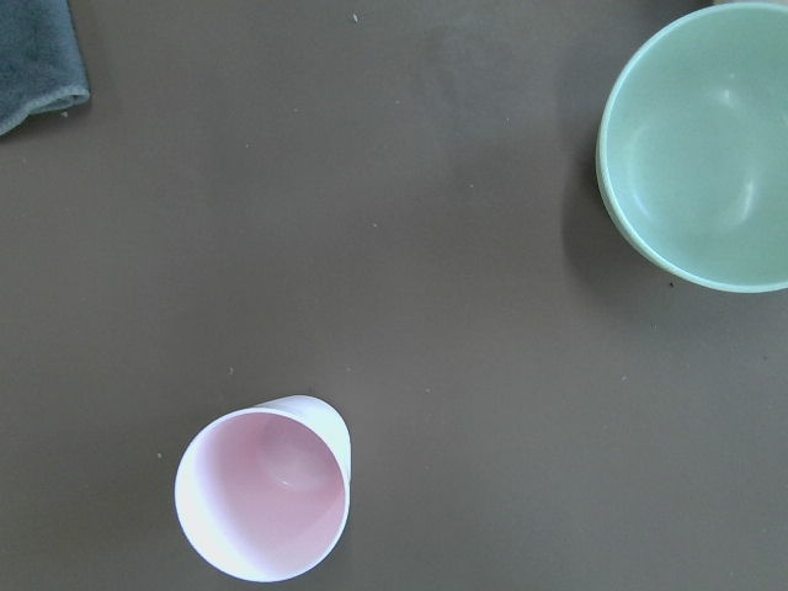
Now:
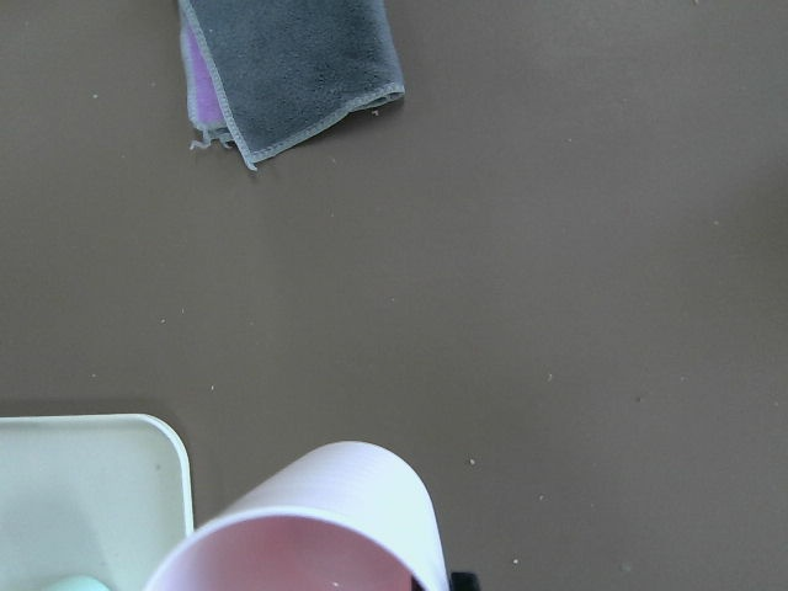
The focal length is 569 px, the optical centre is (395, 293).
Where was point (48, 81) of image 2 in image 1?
out of view
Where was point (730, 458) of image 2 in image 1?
[393, 443]
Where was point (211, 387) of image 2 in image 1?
out of view
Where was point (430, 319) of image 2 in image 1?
[120, 319]
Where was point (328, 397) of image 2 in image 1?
[21, 399]
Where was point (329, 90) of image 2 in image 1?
[11, 91]
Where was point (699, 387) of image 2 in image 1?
[365, 378]
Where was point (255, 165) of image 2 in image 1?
out of view
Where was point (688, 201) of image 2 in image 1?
[353, 205]
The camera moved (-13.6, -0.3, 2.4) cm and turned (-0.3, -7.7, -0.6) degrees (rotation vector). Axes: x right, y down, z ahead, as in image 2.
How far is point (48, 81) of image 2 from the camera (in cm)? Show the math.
In image 1: out of view, so can't triangulate
Depth by eye ~ 37.4 cm
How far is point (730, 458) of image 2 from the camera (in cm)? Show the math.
In image 1: (393, 443)
Lens distortion: small
Without the rotation = (393, 443) rotated by (0.3, 7.7, 0.6) degrees = (468, 441)
Shift in x = 468 - 730 = -262 px
Pixels from centre = 468 - 395 = 73 px
Depth = (focal length * move right - pixels from centre * move ahead) / shift = (569 * (-13.6) - 73 * 2.4) / (-262) = (-7738.4 - 175.2) / (-262) = -7913.6 / (-262) = 30.2 cm
